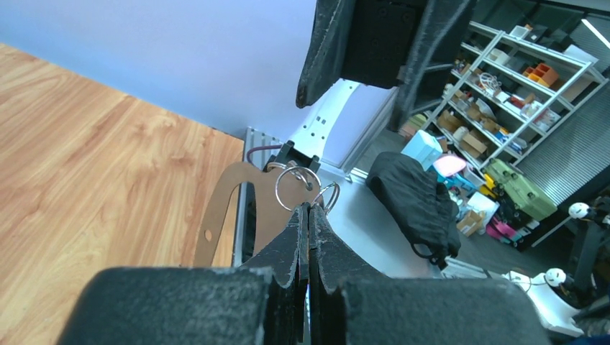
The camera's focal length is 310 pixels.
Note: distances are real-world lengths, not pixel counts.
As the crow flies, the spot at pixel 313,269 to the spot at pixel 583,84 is 476 cm.
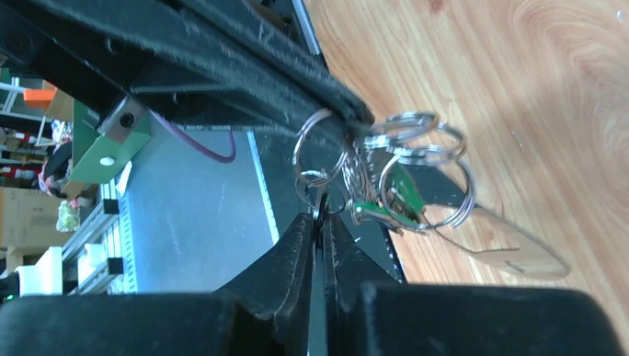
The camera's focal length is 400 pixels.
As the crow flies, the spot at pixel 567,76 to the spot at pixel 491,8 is 8 cm.
